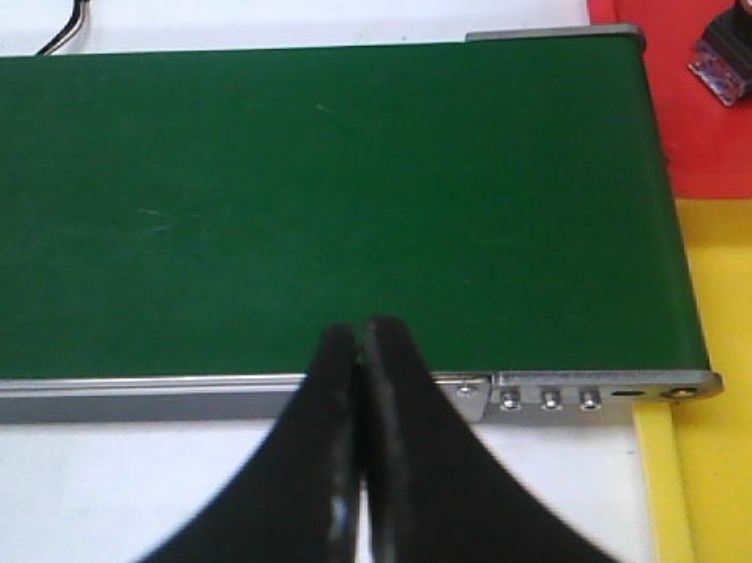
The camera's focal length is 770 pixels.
<question>In the direction the fingers point, how far is the yellow tray at 748,489 ahead of the jaws? Answer in centimetres.</question>
<answer>15.3cm</answer>
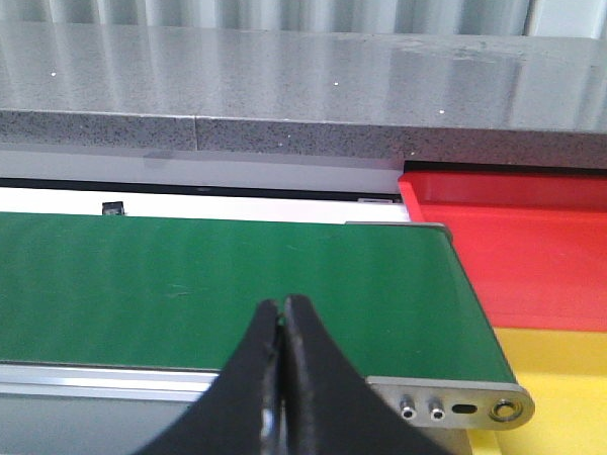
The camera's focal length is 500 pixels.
<question>In the direction the fingers point, how far is the yellow tray at 560,366 ahead of the jaws? Answer in centimetres.</question>
<answer>17.7cm</answer>
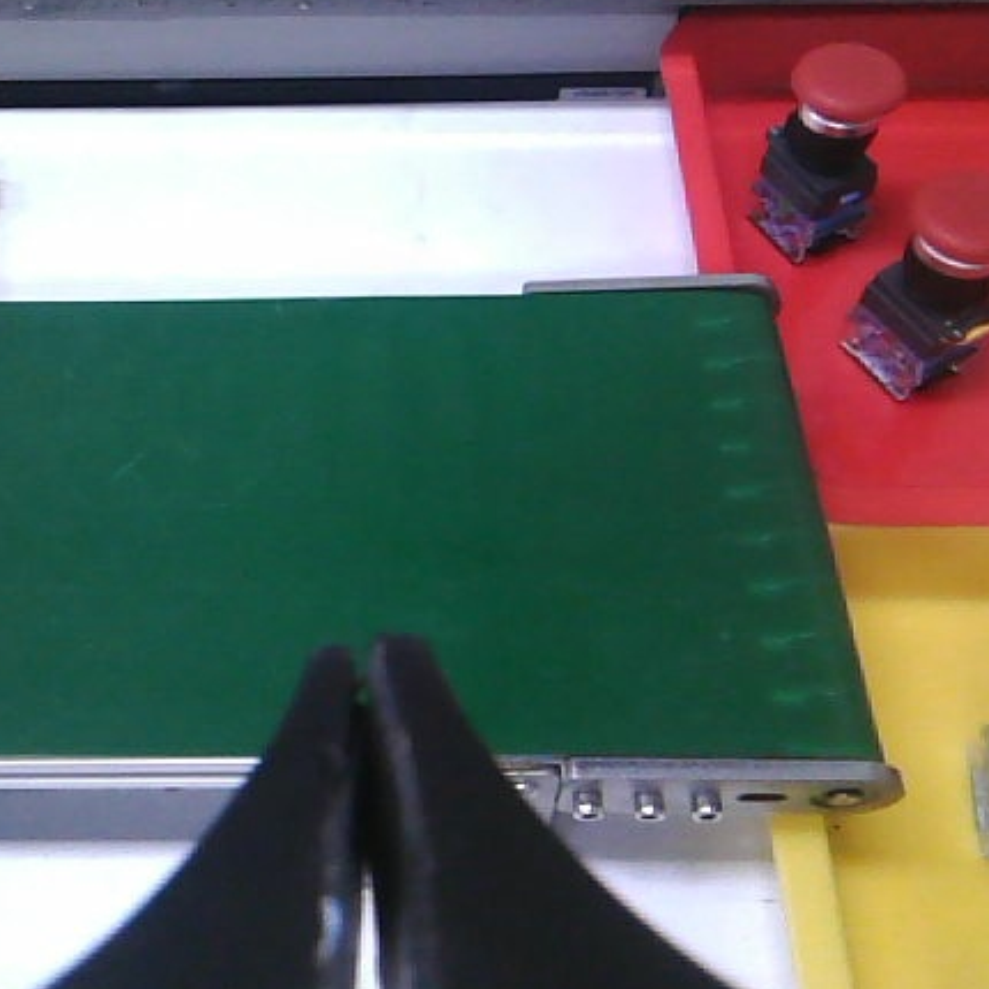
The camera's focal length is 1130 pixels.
<question>In the direction the fingers point, how far is the red button cap at 852,81 ahead of the jaws? Answer in centimetres.</question>
<answer>31.0cm</answer>
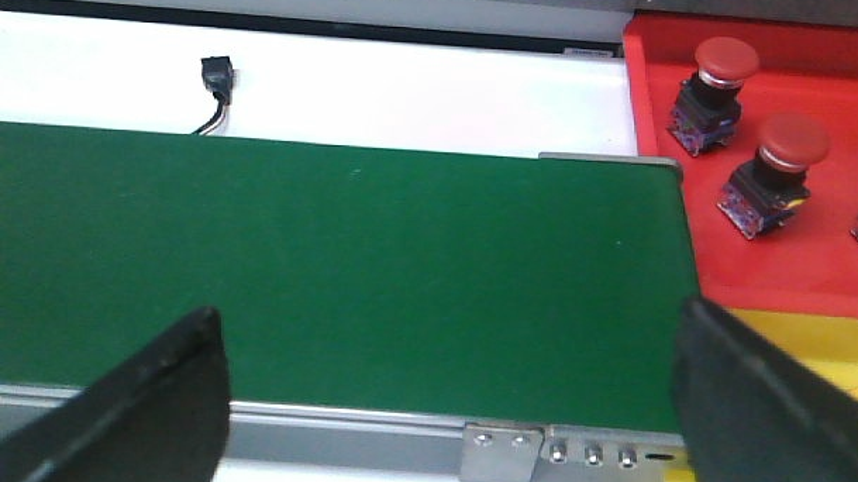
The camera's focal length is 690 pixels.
<question>In the direction the fingers point, how far is the dark red mushroom-head push button at 706,112 ahead of the jaws? Answer in centimetres.</question>
<answer>33.6cm</answer>
